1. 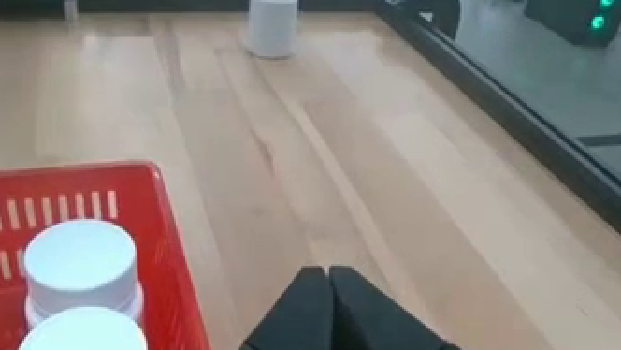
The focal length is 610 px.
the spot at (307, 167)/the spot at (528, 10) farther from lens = spot at (528, 10)
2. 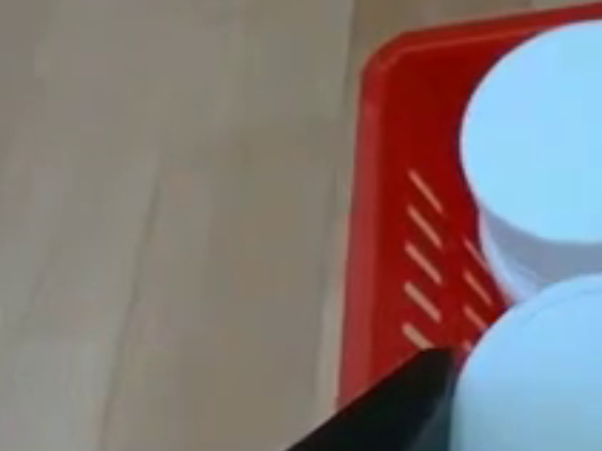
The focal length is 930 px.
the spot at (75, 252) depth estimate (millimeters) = 240
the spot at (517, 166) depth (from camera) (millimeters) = 123
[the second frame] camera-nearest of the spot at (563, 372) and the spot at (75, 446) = spot at (563, 372)
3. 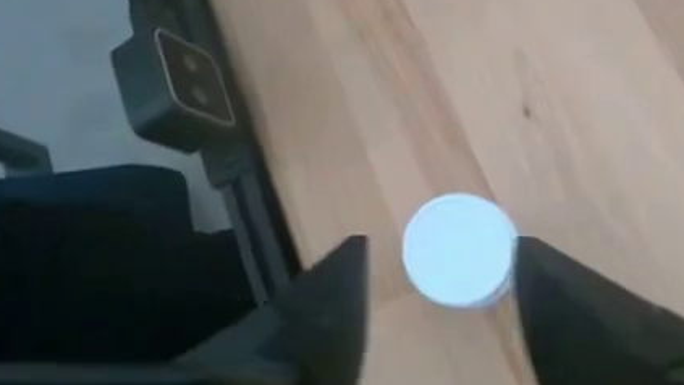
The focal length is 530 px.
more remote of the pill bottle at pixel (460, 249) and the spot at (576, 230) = spot at (576, 230)
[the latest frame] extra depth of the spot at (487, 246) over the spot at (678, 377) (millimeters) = 104
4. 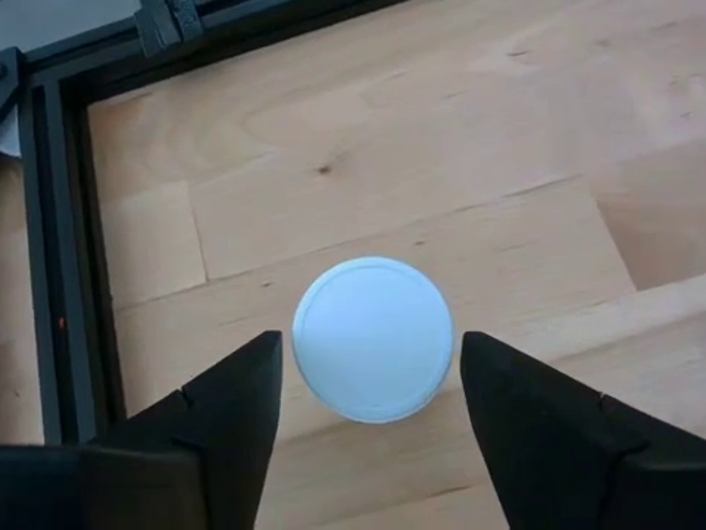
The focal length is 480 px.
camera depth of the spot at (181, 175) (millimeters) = 193
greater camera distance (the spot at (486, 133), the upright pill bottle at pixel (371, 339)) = spot at (486, 133)
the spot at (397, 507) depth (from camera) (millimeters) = 157
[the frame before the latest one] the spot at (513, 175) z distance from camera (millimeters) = 216
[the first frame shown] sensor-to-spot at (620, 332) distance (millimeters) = 293
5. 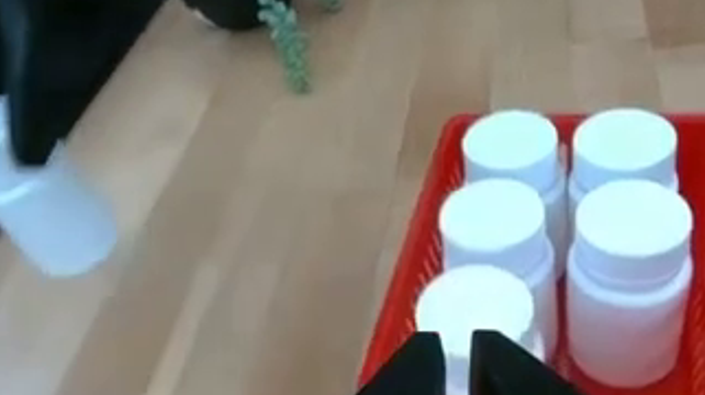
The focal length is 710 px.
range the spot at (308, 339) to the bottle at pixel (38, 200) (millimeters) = 127
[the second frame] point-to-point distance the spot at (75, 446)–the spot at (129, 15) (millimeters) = 125
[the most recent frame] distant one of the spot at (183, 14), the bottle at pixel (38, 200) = spot at (183, 14)
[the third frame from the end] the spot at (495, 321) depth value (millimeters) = 207
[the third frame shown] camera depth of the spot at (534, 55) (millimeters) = 224
